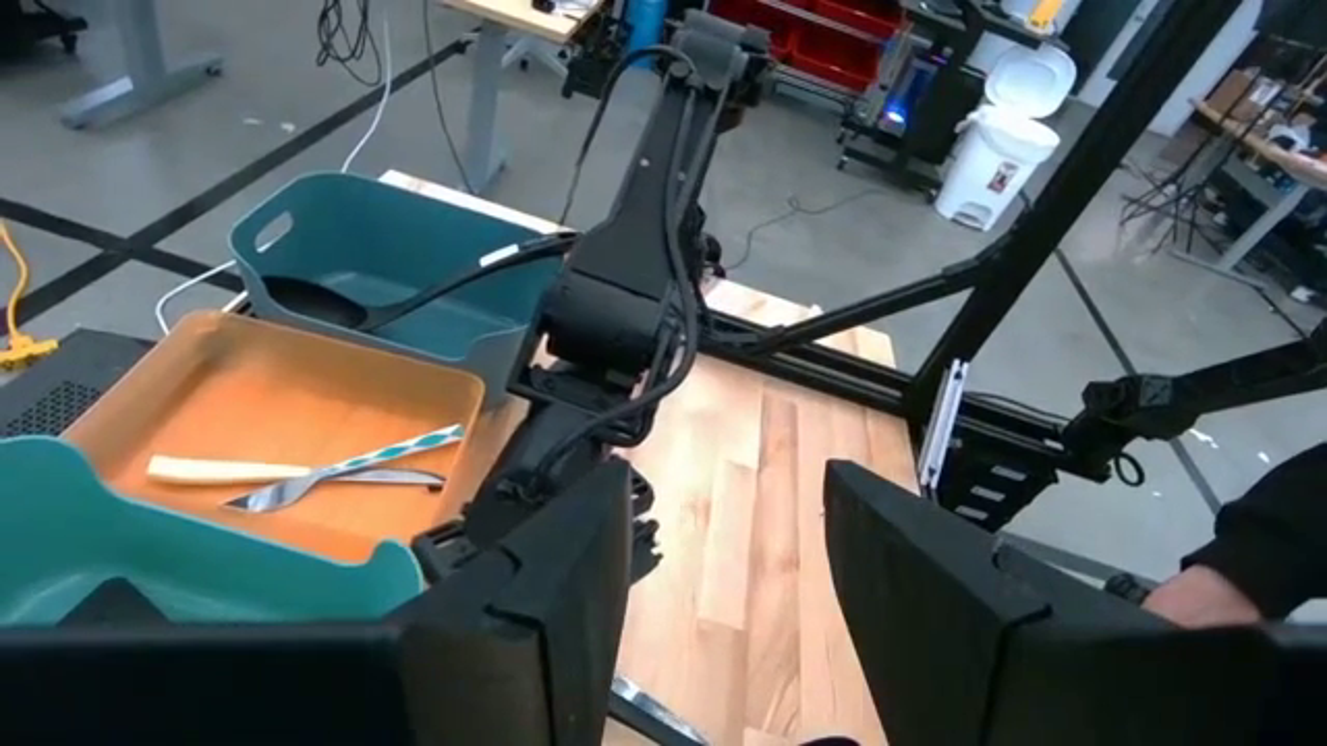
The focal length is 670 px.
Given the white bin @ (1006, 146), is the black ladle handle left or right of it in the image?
left
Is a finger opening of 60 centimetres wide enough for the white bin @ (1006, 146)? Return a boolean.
true
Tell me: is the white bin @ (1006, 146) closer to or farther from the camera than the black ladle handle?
farther
